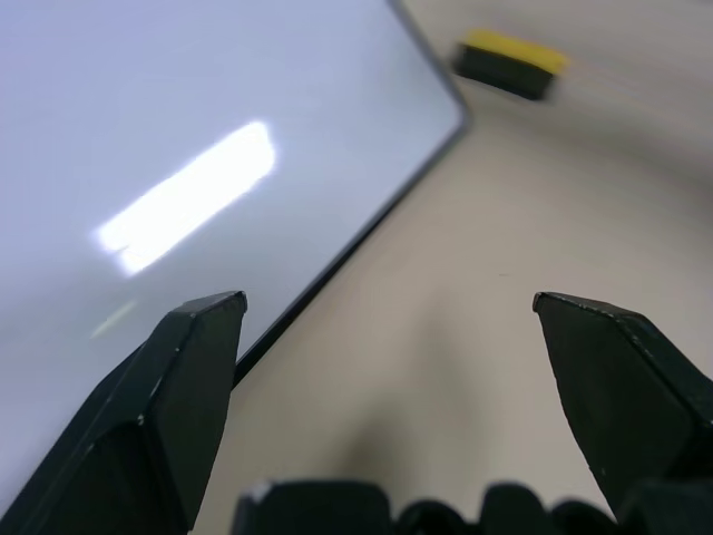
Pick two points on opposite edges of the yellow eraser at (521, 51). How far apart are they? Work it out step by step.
Real span ≈ 6.7 cm
Opposite edges: (469, 34), (566, 66)
Span in the image = √((566 - 469)² + (66 - 34)²) = 102 px
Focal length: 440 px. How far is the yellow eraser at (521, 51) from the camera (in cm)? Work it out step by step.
Depth = focal length · real span / span in the image = 440 · 6.7 / 102 = 28.9 cm
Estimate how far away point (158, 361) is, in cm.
6.5
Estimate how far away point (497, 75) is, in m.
0.273
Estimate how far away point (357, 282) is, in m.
0.170
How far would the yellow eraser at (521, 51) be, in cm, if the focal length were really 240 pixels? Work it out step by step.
Depth = focal length · real span / span in the image = 240 · 6.7 / 102 = 15.8 cm
